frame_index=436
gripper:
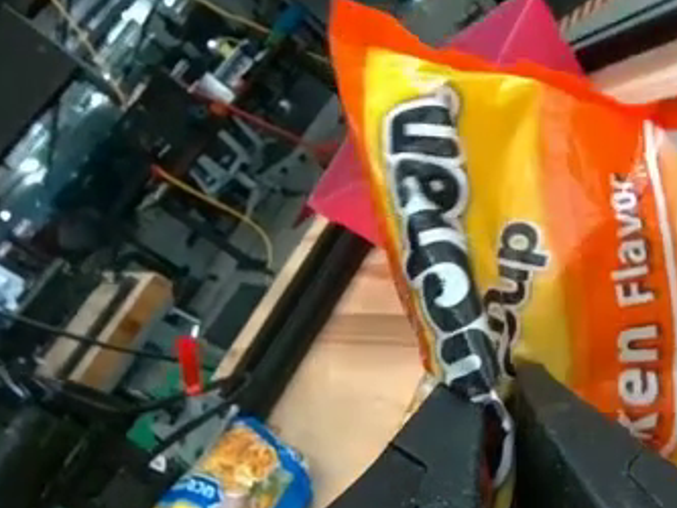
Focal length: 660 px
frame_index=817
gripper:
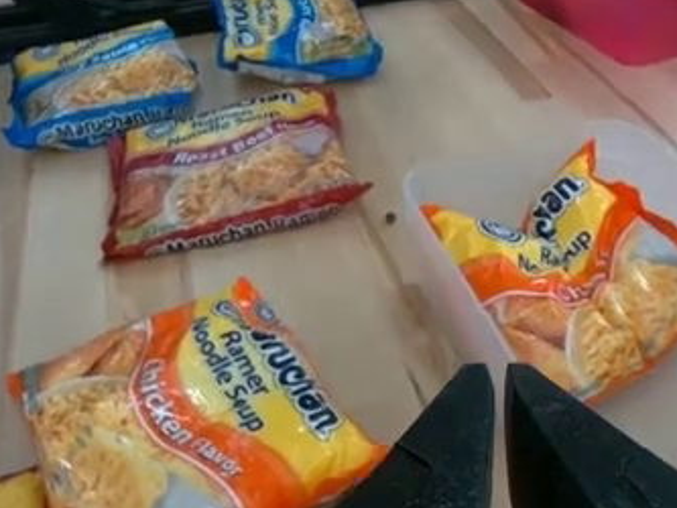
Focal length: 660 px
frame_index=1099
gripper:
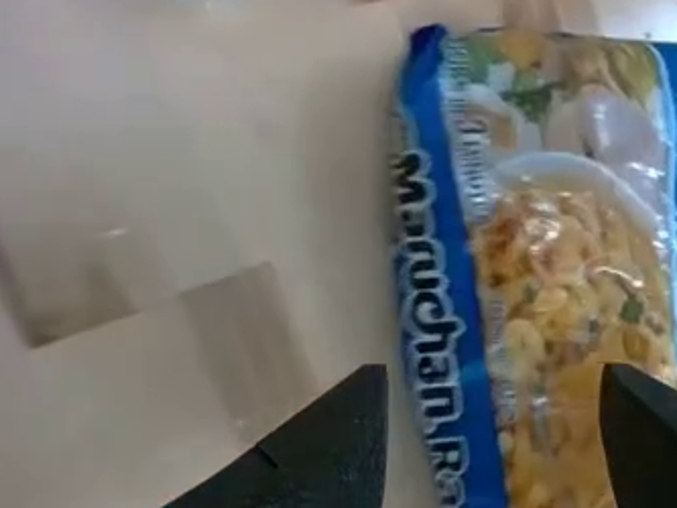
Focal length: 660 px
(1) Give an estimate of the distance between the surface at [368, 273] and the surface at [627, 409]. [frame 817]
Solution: ~15 centimetres
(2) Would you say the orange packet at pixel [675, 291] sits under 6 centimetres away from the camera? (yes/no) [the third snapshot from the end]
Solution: no
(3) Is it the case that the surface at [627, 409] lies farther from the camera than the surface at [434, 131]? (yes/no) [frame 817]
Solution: no
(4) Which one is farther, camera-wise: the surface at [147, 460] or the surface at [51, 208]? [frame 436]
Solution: the surface at [51, 208]
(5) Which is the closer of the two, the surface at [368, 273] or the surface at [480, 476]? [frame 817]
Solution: the surface at [480, 476]
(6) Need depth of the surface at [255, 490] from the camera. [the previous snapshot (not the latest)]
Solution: ~24 centimetres
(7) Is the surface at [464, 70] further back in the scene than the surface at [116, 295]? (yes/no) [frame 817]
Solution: yes
